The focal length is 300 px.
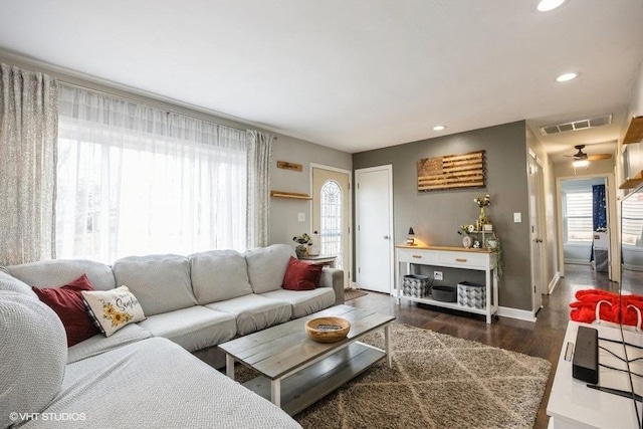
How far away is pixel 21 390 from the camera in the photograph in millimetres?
1063

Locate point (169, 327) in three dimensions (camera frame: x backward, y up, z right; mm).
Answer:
(-2123, -802, -1085)

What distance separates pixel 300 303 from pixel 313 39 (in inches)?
89.1

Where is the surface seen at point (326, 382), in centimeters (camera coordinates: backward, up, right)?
(-205, -116, 3)

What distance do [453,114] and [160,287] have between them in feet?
11.5

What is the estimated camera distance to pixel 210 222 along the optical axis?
335 centimetres

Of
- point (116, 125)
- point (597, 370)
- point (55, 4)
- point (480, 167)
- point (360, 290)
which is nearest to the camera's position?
point (597, 370)

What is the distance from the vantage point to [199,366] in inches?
59.9

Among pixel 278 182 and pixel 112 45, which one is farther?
pixel 278 182

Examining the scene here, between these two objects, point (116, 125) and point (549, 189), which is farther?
point (549, 189)

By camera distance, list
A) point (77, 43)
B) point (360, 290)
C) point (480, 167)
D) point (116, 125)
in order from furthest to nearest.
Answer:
point (360, 290)
point (480, 167)
point (116, 125)
point (77, 43)

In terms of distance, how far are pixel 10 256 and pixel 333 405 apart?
2480mm

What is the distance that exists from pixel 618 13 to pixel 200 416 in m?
3.02

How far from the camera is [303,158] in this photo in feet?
14.8

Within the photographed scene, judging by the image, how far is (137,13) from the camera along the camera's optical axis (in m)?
1.78

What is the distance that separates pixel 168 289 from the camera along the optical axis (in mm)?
2570

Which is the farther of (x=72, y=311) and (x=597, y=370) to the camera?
(x=72, y=311)

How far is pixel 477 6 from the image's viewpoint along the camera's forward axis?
5.60 ft

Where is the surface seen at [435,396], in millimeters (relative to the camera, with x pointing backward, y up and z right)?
(-2021, -1234, 774)

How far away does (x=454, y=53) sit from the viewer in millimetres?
2186

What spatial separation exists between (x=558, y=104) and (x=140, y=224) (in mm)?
4396

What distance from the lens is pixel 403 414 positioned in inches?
72.2

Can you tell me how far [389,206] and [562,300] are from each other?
2.86 metres
